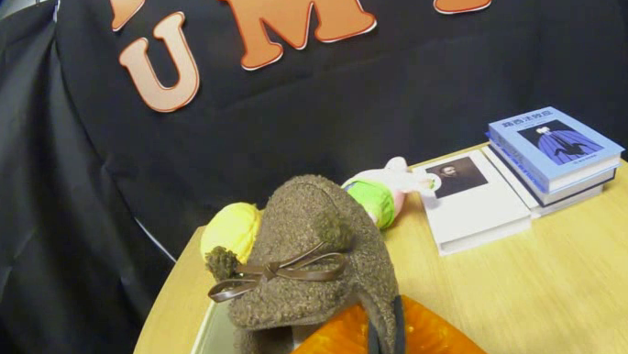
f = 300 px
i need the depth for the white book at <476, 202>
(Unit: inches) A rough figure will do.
about 18in
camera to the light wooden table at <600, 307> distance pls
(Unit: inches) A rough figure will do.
about 8in
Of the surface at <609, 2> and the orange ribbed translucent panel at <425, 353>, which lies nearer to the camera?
the orange ribbed translucent panel at <425, 353>
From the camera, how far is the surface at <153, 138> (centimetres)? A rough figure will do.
about 88cm
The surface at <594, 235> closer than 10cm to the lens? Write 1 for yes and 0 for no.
0
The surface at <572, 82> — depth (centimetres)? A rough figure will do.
about 57cm
